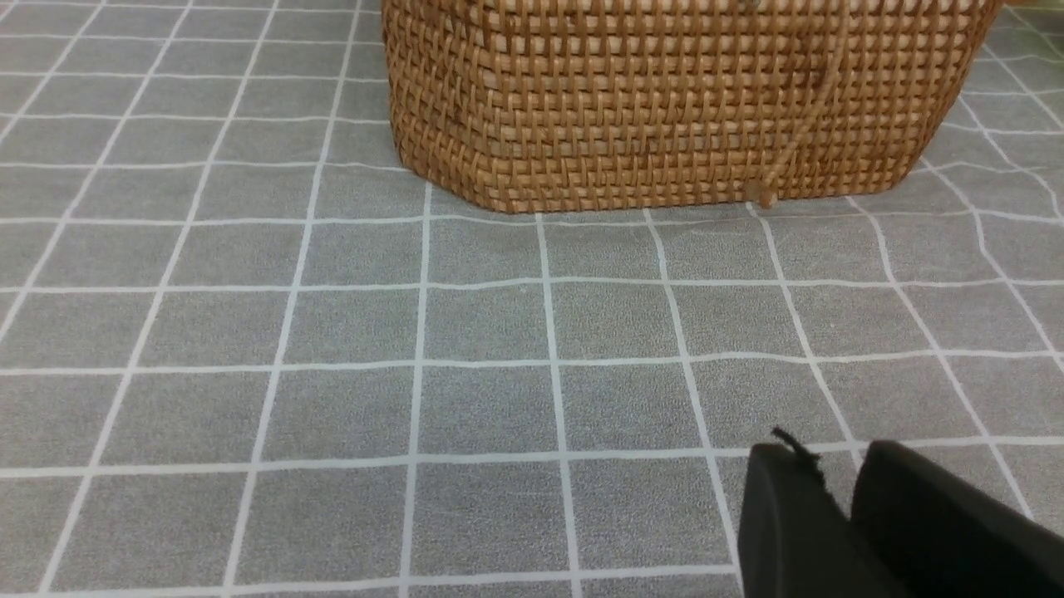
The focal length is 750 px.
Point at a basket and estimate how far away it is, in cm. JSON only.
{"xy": [582, 105], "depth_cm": 29.7}
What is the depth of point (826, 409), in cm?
26.1
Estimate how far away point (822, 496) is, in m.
0.10
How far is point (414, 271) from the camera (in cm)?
30.0
